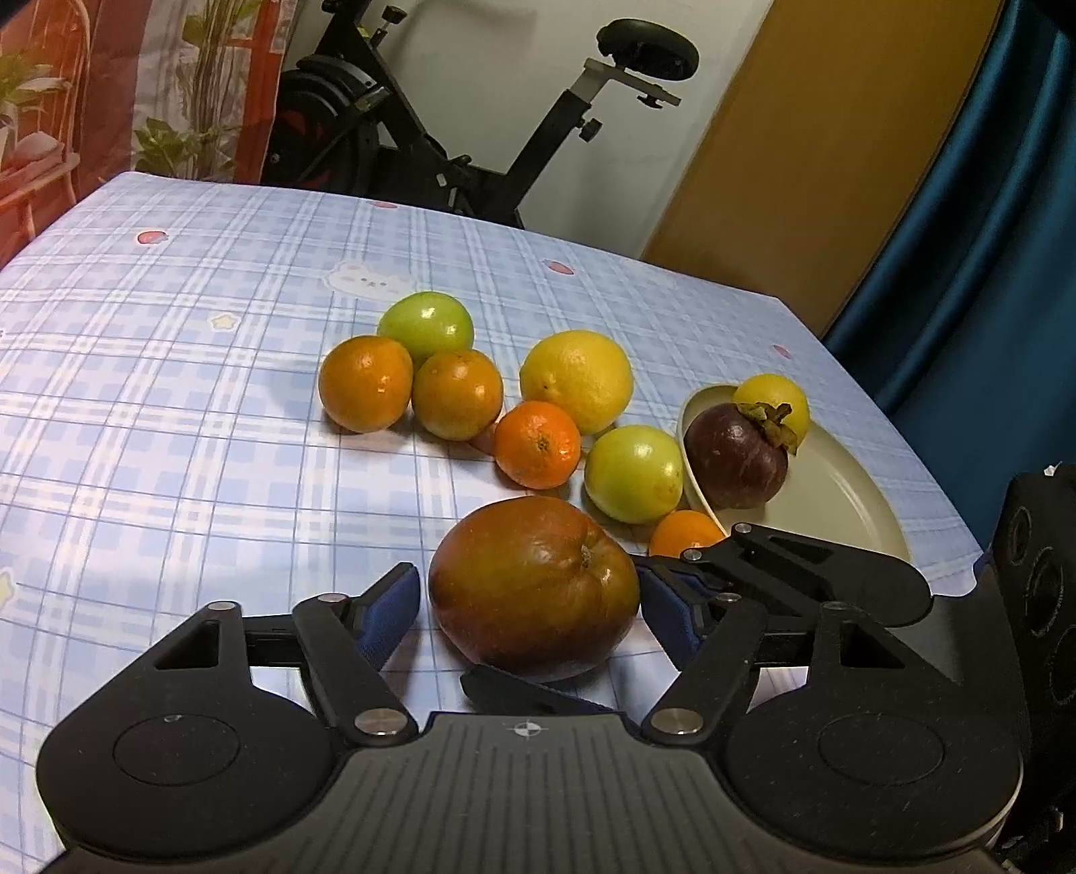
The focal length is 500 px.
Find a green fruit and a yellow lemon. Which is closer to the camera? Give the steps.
Green fruit: at (633, 477), depth ≈ 20.4 cm
Yellow lemon: at (580, 371), depth ≈ 22.5 cm
Depths: 20.4 < 22.5
Closer: green fruit
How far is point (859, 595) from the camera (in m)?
0.141
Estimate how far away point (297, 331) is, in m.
0.246
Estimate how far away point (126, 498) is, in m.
0.147
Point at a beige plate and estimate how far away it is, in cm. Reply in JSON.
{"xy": [827, 499], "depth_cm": 29.3}
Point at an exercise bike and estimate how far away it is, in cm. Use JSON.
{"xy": [334, 104], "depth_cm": 82.2}
